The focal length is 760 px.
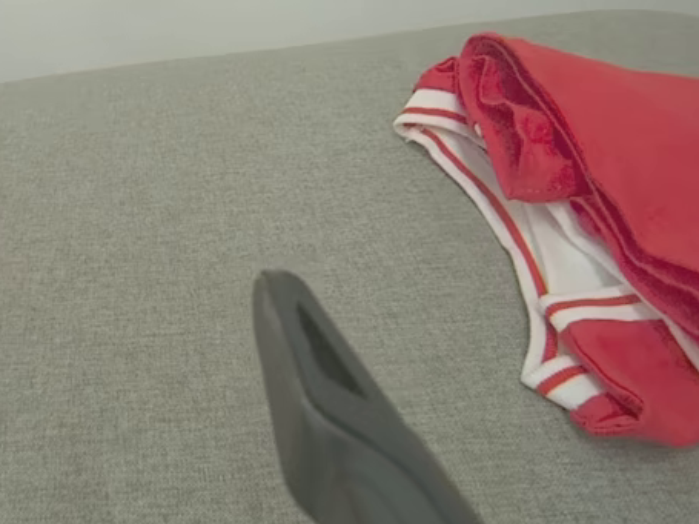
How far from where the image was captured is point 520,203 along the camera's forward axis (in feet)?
0.996

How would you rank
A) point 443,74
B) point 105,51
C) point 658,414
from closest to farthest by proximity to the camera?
point 658,414 < point 443,74 < point 105,51

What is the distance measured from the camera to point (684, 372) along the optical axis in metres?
0.236

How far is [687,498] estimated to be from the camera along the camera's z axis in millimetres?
220

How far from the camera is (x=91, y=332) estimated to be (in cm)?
24.2

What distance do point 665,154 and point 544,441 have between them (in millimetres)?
110

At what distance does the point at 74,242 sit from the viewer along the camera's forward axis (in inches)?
11.04

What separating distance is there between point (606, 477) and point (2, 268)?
8.11 inches

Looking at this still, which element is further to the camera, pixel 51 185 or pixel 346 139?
pixel 346 139

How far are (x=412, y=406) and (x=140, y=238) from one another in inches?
4.73

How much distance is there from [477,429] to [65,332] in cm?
13.1

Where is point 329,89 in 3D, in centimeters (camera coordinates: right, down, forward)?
(-1.1, -8.9, 40.1)

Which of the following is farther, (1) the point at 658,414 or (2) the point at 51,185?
(2) the point at 51,185

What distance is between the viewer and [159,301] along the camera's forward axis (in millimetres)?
257

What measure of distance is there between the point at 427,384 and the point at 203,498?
77 mm

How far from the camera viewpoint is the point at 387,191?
1.040 ft

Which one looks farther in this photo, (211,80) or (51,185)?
(211,80)

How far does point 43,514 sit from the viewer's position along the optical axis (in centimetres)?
19.1

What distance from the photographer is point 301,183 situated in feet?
1.051

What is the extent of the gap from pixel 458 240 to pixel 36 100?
249 mm

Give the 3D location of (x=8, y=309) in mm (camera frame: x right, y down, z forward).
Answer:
(-118, 17, 247)

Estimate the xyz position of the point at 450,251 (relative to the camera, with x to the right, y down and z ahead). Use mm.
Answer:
(34, -4, 289)

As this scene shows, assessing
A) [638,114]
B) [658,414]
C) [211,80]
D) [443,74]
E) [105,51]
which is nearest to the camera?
[658,414]
